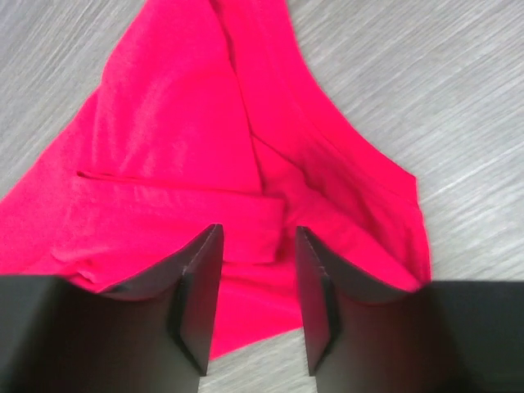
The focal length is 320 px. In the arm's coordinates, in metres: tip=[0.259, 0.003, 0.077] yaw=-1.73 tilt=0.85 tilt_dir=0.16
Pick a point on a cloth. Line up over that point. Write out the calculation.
Cloth: pixel (208, 124)
Going straight down, the gripper lands at: (289, 218)
Error right in the picture: about -0.056 m
Error up in the picture: about 0.061 m
Picture right, in the arm's axes = (cos(yaw), sin(yaw)) = (cos(-1.73), sin(-1.73)) = (-0.159, -0.987)
Picture up, in the arm's axes = (-sin(yaw), cos(yaw)) = (0.987, -0.159)
Move = error right * picture right + error up * picture up = -0.056 * (-0.159, -0.987) + 0.061 * (0.987, -0.159) = (0.069, 0.046) m
New position = tip + move = (0.259, 0.003) + (0.069, 0.046) = (0.328, 0.049) m
Length of the move = sqrt(0.069^2 + 0.046^2) = 0.083 m
Lined up before the move (within 0.02 m)? 0.083 >= 0.02, so no
